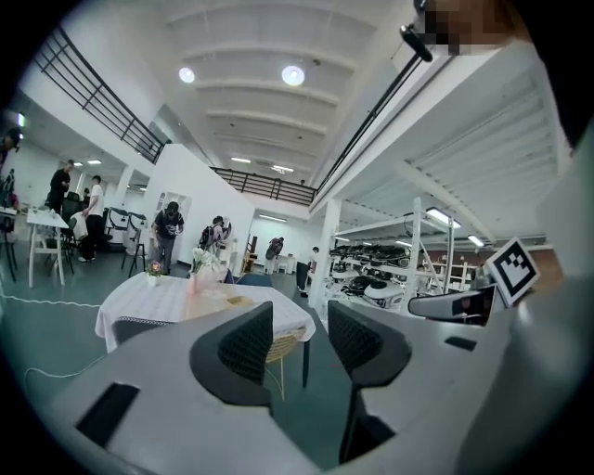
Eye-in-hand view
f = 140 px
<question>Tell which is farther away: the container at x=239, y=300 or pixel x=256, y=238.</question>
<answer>pixel x=256, y=238</answer>
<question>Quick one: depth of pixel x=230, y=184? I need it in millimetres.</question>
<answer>5239</answer>
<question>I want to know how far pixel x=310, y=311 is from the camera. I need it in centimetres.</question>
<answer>260.7</answer>
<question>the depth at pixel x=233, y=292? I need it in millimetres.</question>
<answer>979</answer>
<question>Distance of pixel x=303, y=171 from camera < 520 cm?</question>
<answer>No.</answer>
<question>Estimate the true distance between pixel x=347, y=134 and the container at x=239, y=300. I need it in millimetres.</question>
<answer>5483</answer>
